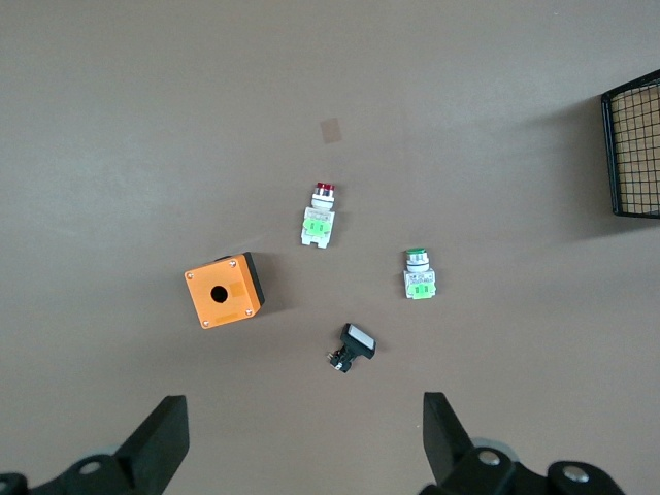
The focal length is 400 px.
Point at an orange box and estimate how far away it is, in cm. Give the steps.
Position in the image: (223, 286)
Endpoints: (216, 261), (234, 321)
Apparent span = sqrt((234 - 216)^2 + (321 - 261)^2) = 63 px
Actual span: about 7.7 cm
Distance = focal length * actual span / apparent span = 400 * 7.7 / 63 = 48.9 cm
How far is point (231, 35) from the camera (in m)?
0.508
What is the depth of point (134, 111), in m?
0.529
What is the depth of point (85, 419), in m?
0.600
